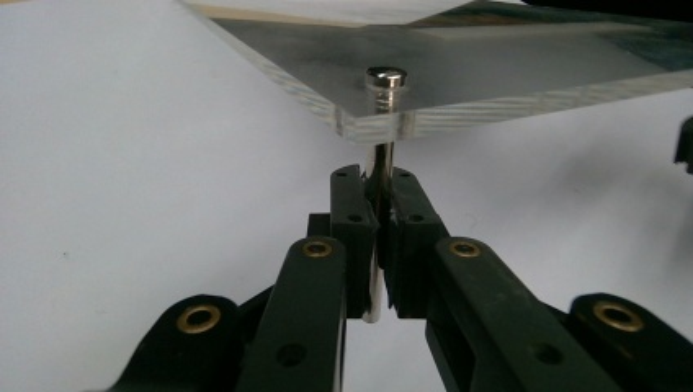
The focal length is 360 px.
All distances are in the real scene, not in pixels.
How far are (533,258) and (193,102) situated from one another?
0.24 meters

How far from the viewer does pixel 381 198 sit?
0.10m

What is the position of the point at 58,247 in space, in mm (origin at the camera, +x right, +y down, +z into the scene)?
(-132, 23, 161)

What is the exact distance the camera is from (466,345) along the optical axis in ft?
0.23

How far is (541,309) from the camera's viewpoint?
5.8cm

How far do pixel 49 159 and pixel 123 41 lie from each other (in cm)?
11.9

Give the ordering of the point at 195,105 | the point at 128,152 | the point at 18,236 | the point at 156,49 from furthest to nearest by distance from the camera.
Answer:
the point at 156,49, the point at 195,105, the point at 128,152, the point at 18,236

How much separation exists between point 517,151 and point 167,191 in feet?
0.80

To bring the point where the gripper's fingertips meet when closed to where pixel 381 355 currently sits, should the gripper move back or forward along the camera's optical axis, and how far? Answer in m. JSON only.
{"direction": "forward", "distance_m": 0.046}

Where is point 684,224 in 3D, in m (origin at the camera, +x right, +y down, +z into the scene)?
(0.248, 0.021, 0.260)

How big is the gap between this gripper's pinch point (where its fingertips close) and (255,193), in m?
0.11

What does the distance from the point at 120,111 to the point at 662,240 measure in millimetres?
369

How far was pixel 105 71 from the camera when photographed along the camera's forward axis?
238 mm

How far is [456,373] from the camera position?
2.67 inches

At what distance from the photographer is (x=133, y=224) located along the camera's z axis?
0.574ft

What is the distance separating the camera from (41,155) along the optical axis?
18.8cm

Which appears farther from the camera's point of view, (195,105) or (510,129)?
(510,129)

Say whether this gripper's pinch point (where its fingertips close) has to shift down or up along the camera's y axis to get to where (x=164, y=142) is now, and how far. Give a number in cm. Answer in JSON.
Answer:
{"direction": "up", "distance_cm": 3.9}

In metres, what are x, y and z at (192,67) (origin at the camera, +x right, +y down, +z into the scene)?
(-0.113, -0.094, 0.257)

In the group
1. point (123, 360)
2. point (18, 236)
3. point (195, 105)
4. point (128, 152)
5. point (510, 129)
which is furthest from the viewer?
point (510, 129)

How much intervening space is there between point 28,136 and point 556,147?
1.174 feet

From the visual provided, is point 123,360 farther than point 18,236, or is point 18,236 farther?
point 18,236

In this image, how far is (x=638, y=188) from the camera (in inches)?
10.82

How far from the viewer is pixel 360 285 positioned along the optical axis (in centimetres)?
8.3

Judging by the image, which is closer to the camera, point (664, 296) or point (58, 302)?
point (58, 302)

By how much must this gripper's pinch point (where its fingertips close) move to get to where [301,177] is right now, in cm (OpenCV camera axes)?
(-3.7, -1.9, 10.0)

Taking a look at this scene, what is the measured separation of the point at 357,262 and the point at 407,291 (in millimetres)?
14
